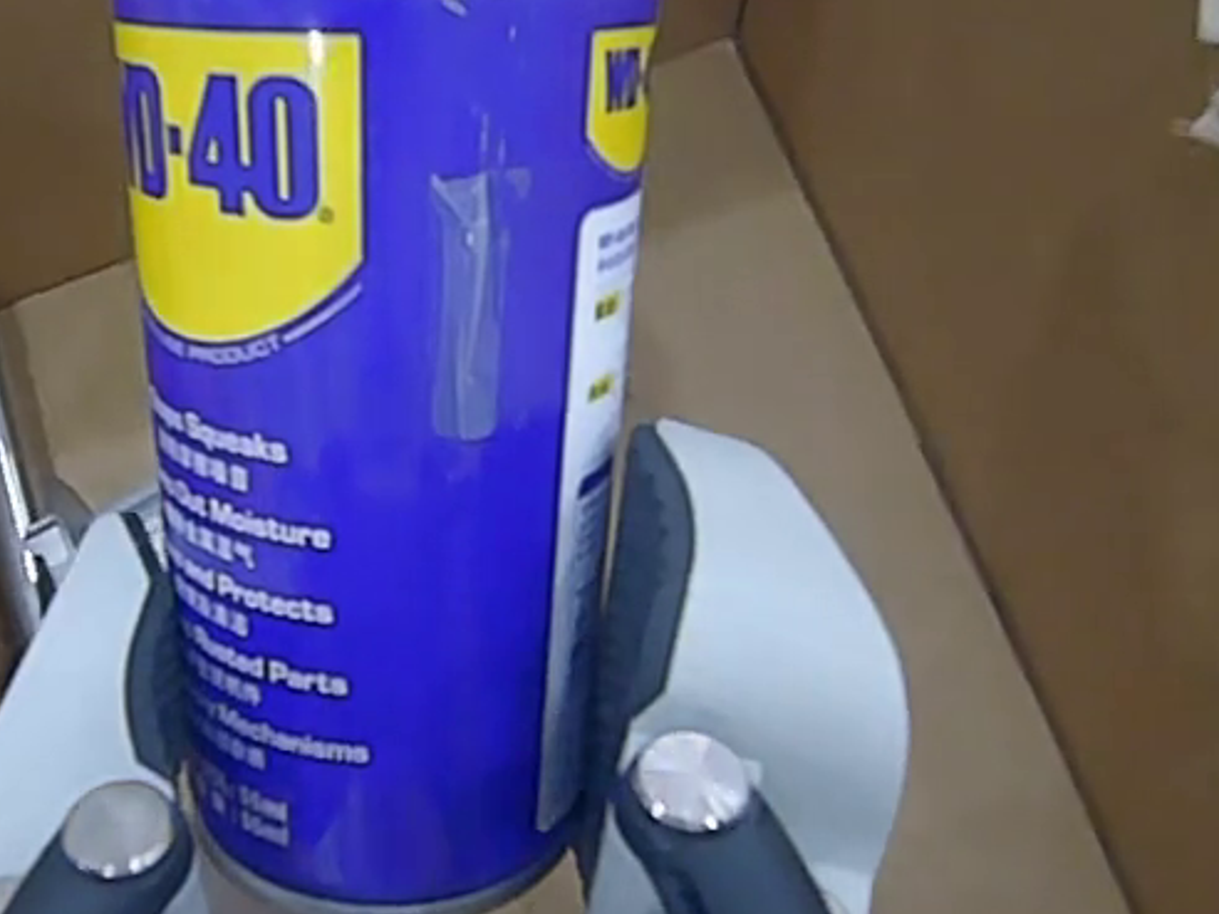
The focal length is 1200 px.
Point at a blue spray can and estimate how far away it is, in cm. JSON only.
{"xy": [382, 13], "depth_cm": 7.9}
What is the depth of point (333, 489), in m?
0.093
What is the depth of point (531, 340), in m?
0.091
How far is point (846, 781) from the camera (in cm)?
9.0
